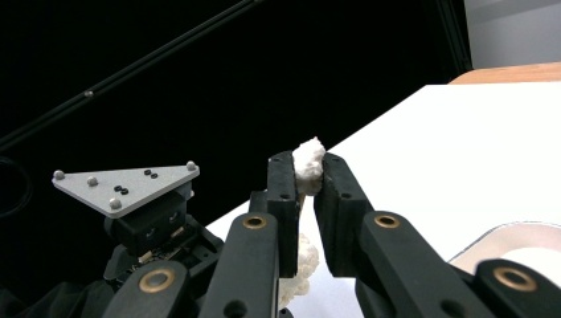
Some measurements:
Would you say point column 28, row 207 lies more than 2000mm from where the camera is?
no
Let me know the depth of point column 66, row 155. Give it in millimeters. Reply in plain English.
Judging by eye, point column 66, row 155 is 1038mm from the camera.
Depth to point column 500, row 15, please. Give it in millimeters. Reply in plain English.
The distance between the camera and point column 500, row 15 comes out to 1268mm.
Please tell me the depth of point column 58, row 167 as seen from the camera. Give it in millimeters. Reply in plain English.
Point column 58, row 167 is at a depth of 1041mm.
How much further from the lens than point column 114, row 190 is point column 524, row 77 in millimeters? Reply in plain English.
With point column 114, row 190 set to zero depth, point column 524, row 77 sits at 248mm.
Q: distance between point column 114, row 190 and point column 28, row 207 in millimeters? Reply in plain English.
The real-world distance between point column 114, row 190 and point column 28, row 207 is approximately 1225mm.
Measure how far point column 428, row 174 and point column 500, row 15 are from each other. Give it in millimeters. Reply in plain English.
The vector from point column 428, row 174 to point column 500, row 15 has a length of 1421mm.
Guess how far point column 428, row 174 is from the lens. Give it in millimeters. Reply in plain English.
The depth of point column 428, row 174 is 314mm.
